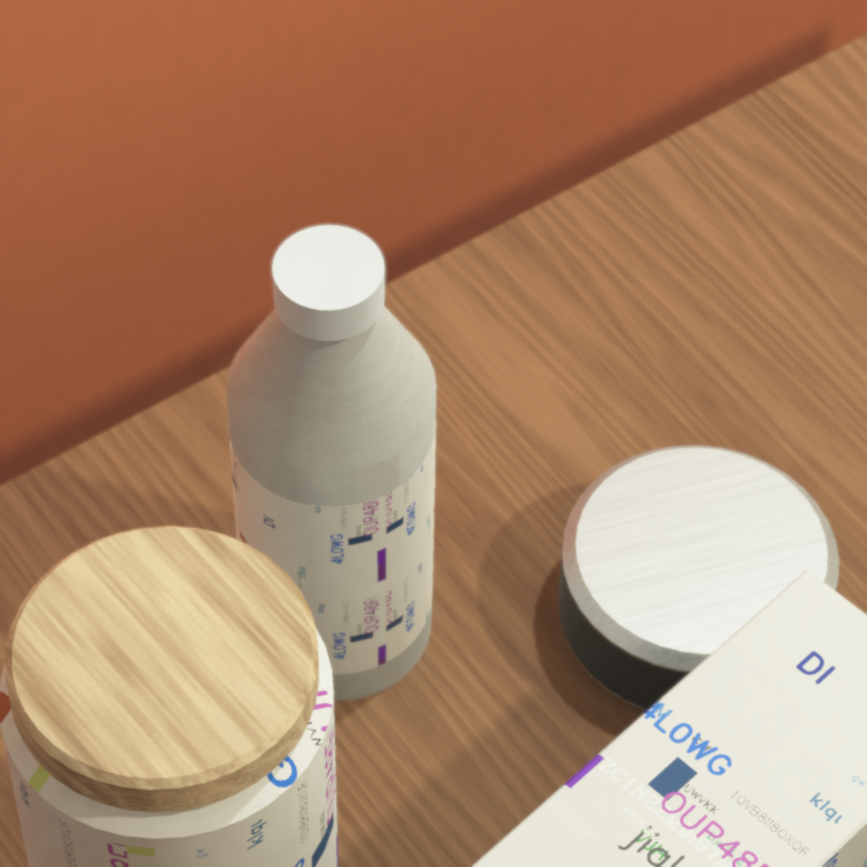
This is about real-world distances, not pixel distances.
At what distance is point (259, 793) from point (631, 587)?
18.8 cm

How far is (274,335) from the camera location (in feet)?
2.63

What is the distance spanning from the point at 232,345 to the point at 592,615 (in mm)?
424

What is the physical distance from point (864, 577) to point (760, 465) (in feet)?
0.17

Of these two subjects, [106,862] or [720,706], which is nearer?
[106,862]

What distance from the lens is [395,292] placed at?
1.00m

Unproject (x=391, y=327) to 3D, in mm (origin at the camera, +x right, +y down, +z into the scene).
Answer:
(-12, -29, 806)

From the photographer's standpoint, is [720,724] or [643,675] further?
[643,675]

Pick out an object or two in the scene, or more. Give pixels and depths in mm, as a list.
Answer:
- jar (170, 709): 730 mm

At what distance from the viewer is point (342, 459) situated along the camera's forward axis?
0.81 metres

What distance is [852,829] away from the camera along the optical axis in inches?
30.48

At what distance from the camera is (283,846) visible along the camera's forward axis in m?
0.76

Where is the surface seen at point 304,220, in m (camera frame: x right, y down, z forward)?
(-0.055, -0.090, 1.244)

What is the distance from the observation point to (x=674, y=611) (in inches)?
34.71

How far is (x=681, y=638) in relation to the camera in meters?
0.88

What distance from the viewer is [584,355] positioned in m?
0.99

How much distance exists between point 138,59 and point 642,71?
11.64 inches

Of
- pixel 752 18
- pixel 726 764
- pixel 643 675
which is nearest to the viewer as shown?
pixel 726 764
